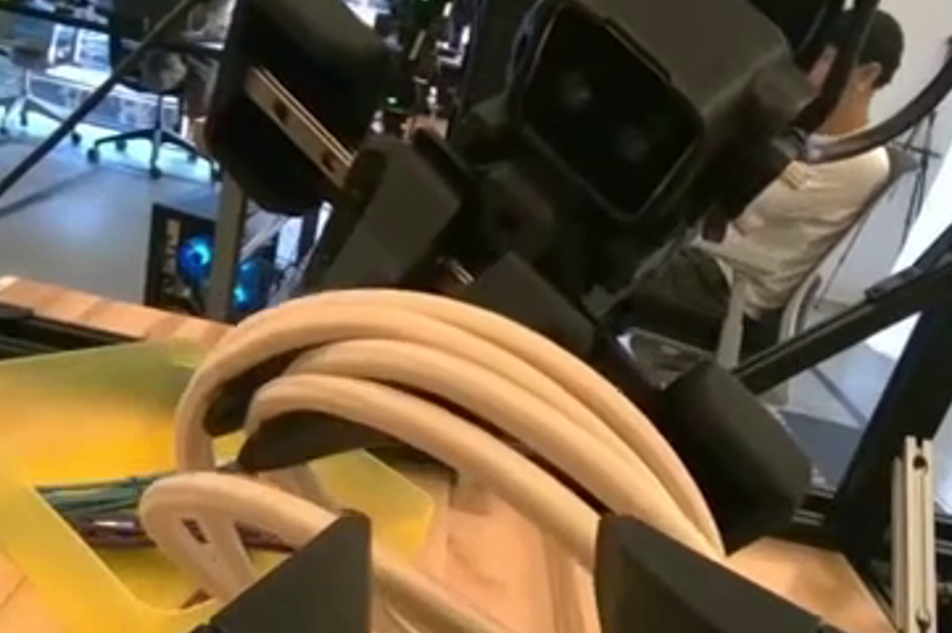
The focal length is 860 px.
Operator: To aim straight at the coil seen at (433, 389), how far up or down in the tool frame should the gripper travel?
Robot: 8 mm up
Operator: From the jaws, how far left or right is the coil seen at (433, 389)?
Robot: 7 mm to the left
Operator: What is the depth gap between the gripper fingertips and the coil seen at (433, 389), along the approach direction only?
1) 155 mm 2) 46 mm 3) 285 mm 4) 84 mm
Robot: 2) 46 mm
